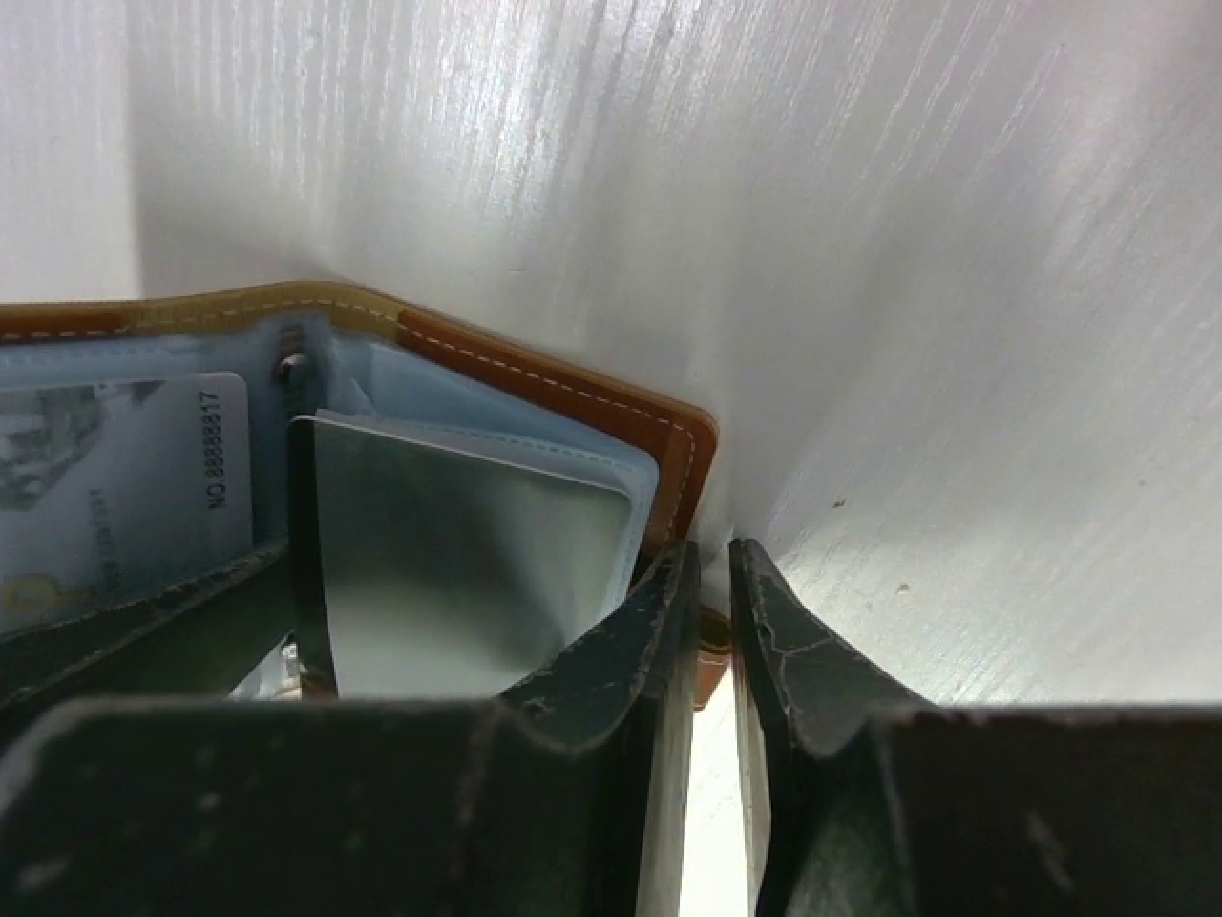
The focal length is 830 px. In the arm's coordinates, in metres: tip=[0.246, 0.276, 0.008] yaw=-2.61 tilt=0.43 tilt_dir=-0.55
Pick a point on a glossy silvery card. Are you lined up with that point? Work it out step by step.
Glossy silvery card: pixel (77, 478)
Where the gripper would land: (711, 548)
Offset right in the picture ≈ -0.087 m
Offset up in the picture ≈ 0.027 m
Picture right, in the arm's axes = (cos(yaw), sin(yaw)) = (cos(-2.61), sin(-2.61)) = (-0.862, -0.507)
Picture up, in the arm's axes = (-sin(yaw), cos(yaw)) = (0.507, -0.862)
Move = offset right × picture right + offset up × picture up = -0.087 × (-0.862, -0.507) + 0.027 × (0.507, -0.862) = (0.089, 0.021) m
New position = tip + move = (0.246, 0.276) + (0.089, 0.021) = (0.335, 0.297) m
Distance to move = √(0.089² + 0.021²) = 0.091 m
Lined up (within 0.02 m)? 0.091 ≥ 0.02, so no
